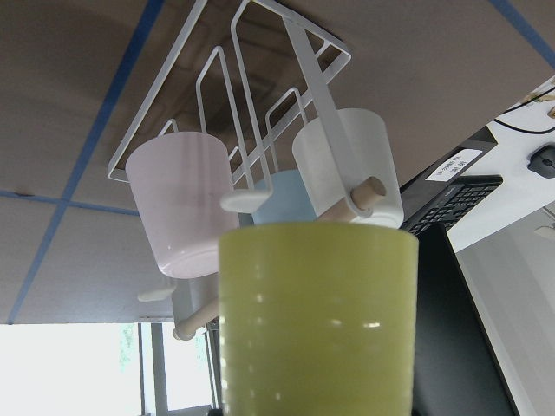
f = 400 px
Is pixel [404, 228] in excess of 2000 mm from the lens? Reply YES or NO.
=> NO.
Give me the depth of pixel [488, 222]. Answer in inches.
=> 41.4 in.
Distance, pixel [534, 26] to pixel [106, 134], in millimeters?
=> 408 mm.
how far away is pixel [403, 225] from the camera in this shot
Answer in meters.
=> 0.921 m.
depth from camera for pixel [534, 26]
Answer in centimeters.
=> 36.8 cm.
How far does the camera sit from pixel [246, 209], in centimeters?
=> 22.7 cm.
